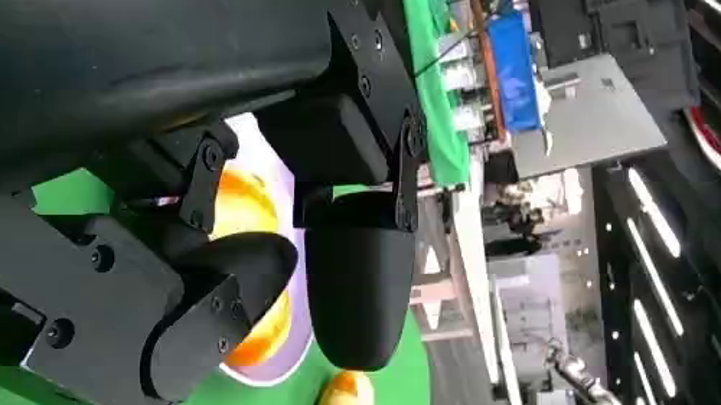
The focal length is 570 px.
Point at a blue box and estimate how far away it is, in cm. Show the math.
Position in the image: (515, 71)
Edges: (504, 9), (525, 130)
Span in pixels = sqrt((525 - 504)**2 + (130 - 9)**2) = 123 px
Physical span ~ 25.8 cm
Distance from the camera = focal length * physical span / span in pixels = 570 * 25.8 / 123 = 119.6 cm
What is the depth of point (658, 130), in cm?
151.1
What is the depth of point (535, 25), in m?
2.600
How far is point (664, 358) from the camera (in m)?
4.755
